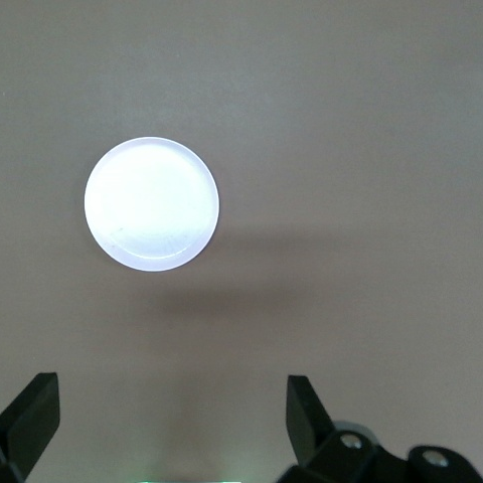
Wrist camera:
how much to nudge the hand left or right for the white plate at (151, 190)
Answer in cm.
5.6 to the left
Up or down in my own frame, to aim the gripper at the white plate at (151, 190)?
up
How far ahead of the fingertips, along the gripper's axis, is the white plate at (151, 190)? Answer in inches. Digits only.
15.6
